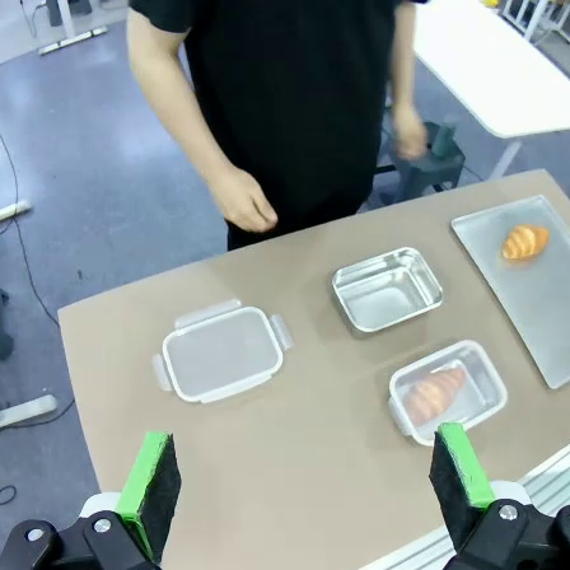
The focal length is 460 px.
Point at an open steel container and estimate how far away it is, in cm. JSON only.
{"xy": [388, 290], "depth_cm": 85.9}
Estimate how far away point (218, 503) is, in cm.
66.1
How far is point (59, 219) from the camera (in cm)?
190.3
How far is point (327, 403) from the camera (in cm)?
74.9
